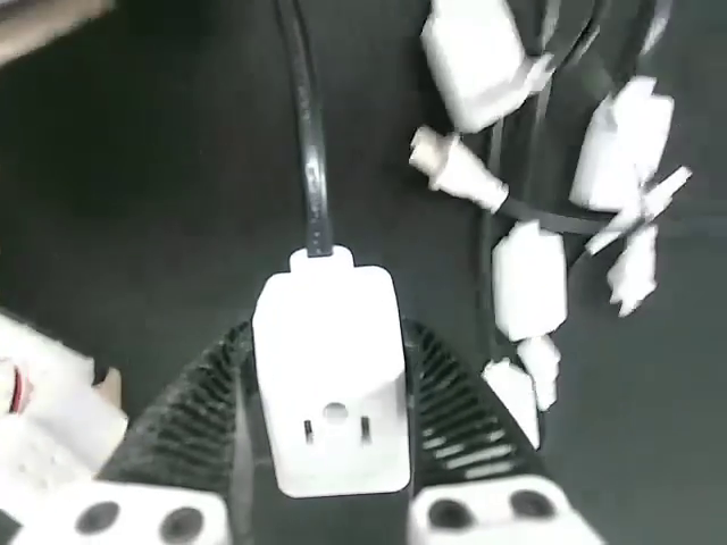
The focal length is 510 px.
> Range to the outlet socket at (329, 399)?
~0.119 m
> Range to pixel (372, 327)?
~0.117 m
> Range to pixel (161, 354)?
~0.256 m
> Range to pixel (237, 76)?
~0.230 m
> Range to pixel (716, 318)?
~0.341 m
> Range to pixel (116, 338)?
~0.248 m
